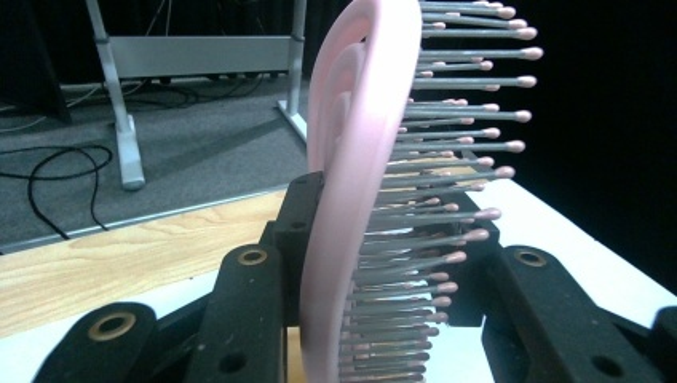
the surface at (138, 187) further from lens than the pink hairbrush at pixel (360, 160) yes
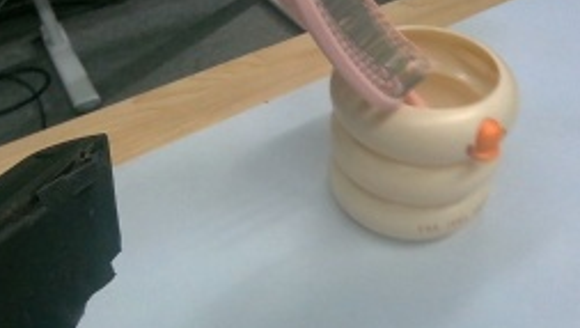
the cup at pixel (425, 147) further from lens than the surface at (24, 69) no
